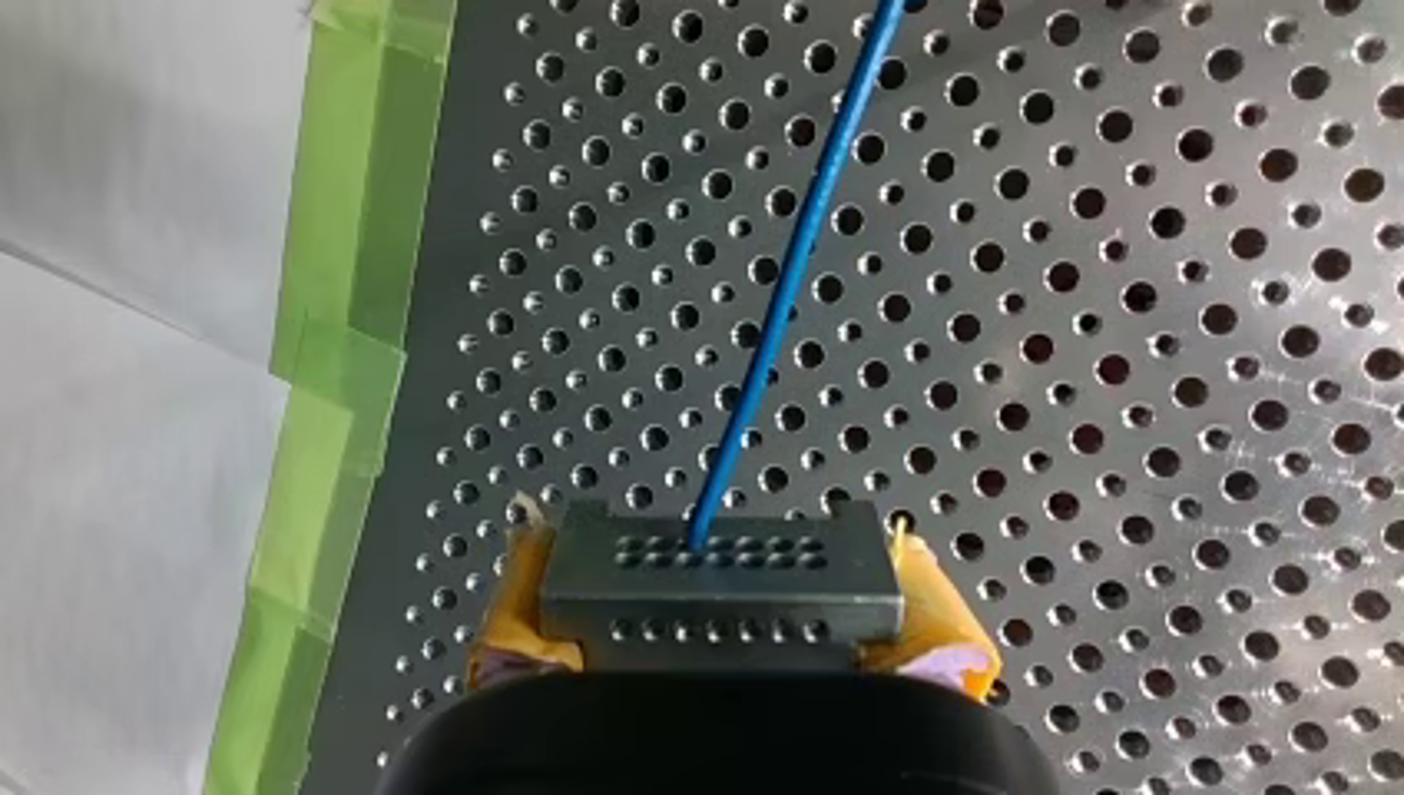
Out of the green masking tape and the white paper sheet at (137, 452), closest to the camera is the green masking tape.
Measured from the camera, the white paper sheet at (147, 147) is 35 centimeters away.
